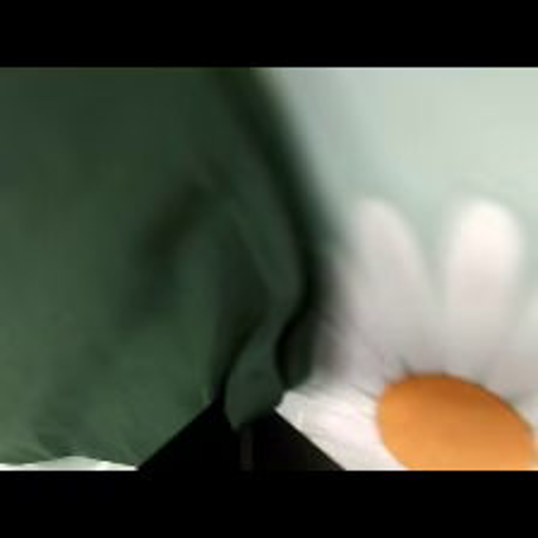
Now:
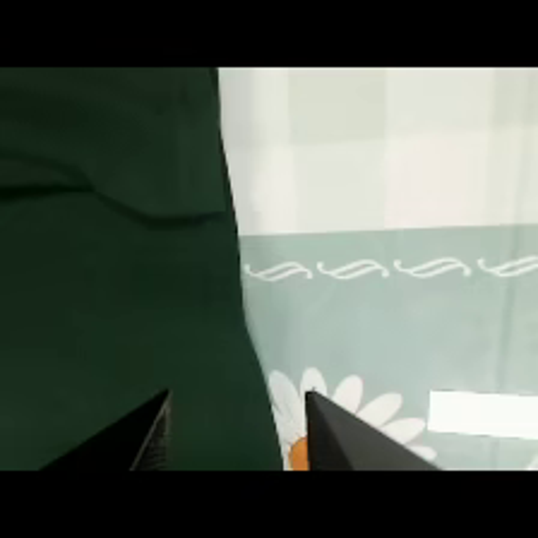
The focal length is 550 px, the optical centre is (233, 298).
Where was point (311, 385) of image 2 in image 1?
[359, 278]
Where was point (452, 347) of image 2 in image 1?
out of view
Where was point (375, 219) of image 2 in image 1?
out of view
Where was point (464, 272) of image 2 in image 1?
out of view
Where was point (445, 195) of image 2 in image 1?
out of view
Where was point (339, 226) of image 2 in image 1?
out of view
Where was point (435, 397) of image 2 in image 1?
out of view
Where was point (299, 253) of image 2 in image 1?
out of view
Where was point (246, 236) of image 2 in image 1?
out of view
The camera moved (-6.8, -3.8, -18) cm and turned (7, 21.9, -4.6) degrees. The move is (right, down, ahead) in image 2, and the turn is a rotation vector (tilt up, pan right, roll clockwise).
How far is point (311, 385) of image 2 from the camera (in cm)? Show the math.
Same point in image 1: (359, 278)
Lens distortion: small
With the camera's turn undone = (359, 278) rotated by (-7, -21.9, 4.6) degrees = (144, 347)
Shift in x = 144 - 311 = -167 px
Pixels from centre = 144 - 233 = -89 px
Depth = (focal length * move right - pixels from centre * move ahead) / shift = (550 * (-6.8) - (-89) * (-18)) / (-167) = (-3740 - 1602) / (-167) = -5342 / (-167) = 32.0 cm
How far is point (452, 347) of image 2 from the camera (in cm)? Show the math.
Same point in image 1: out of view, so can't triangulate
Depth by eye ≈ 29.0 cm
